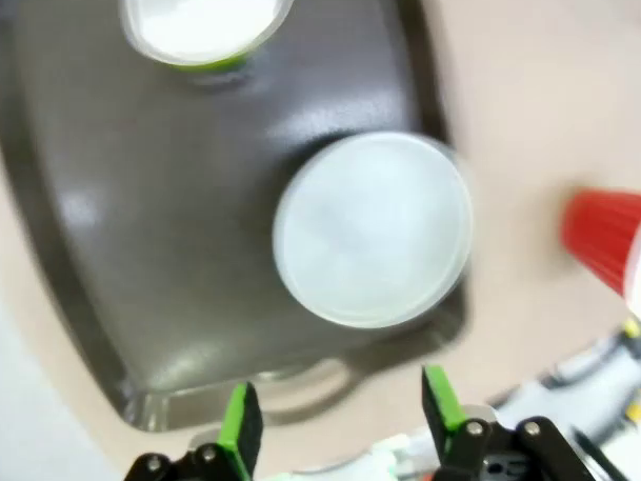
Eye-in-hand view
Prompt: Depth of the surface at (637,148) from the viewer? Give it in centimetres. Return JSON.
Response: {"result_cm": 28.2}

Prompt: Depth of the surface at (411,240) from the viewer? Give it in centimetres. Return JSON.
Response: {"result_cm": 24.3}

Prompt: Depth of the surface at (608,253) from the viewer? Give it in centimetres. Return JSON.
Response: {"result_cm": 22.2}

